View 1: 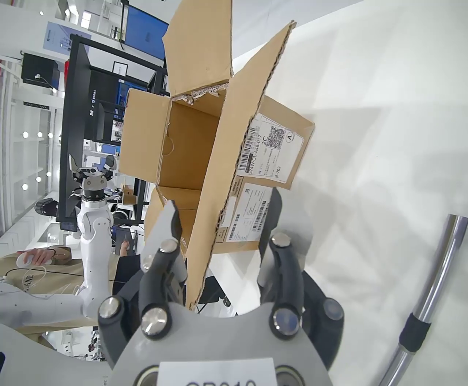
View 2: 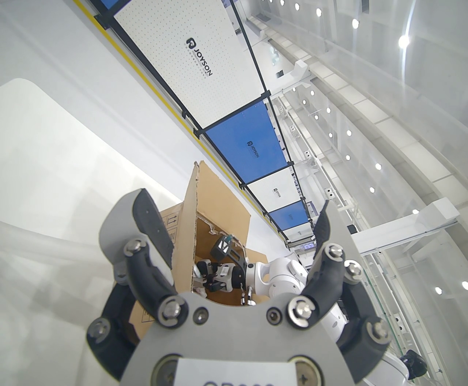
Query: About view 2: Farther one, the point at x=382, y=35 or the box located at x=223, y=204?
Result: the point at x=382, y=35
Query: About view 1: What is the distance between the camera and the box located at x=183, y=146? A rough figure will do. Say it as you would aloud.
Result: forty-nine centimetres
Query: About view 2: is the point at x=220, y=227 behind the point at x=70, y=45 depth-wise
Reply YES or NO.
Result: NO
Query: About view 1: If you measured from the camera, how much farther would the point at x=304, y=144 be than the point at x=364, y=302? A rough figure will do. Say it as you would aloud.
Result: seven centimetres
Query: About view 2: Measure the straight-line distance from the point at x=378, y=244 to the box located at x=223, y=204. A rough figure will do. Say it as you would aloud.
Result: seven hundred thirty-six centimetres
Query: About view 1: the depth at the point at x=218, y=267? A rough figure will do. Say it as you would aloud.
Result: forty-nine centimetres
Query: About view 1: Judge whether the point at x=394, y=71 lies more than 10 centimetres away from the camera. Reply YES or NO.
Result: YES
